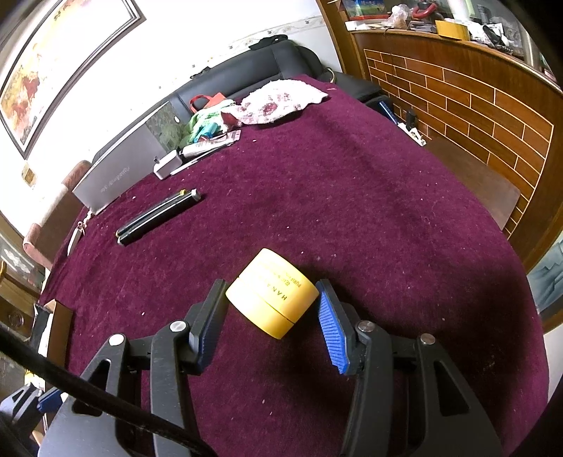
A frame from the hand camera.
estimated depth of the spot at pixel column 273, row 73 (meters): 1.056
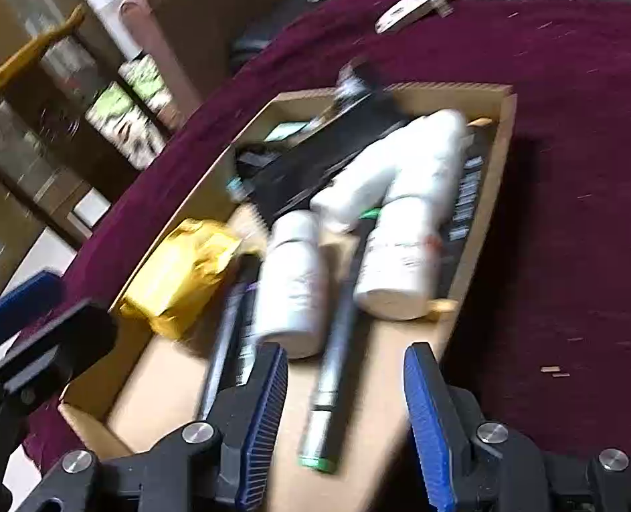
estimated depth of the spot at pixel column 168, row 357 (meters): 0.247
